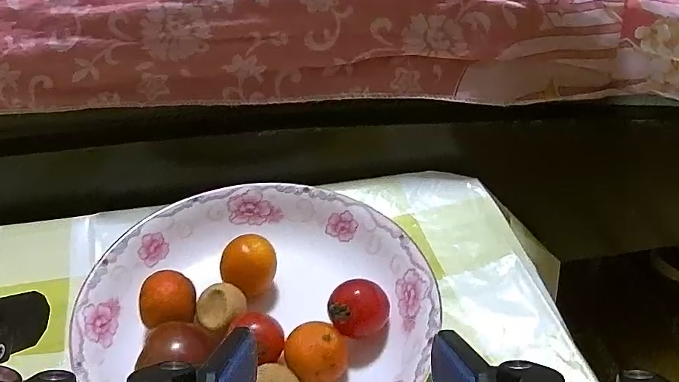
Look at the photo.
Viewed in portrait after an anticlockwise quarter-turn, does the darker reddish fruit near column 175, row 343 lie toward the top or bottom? Bottom
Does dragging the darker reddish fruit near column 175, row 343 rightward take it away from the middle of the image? No
